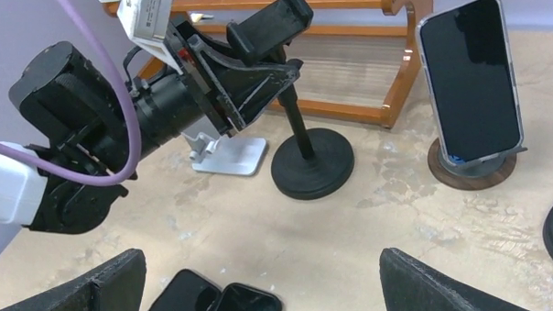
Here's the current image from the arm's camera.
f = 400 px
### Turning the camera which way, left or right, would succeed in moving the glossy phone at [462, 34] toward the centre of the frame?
right

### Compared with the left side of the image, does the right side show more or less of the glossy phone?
more

